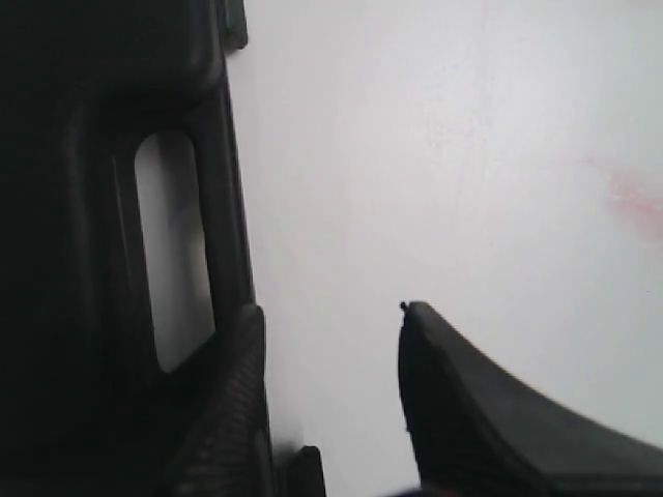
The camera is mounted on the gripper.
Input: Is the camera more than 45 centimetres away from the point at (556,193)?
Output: no
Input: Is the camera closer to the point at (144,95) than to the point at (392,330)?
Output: yes
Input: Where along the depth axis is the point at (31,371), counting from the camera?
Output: 14.7 centimetres
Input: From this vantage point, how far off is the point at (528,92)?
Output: 22.0 centimetres
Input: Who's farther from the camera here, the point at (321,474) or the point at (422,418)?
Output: the point at (321,474)
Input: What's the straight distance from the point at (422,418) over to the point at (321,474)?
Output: 11.6 centimetres
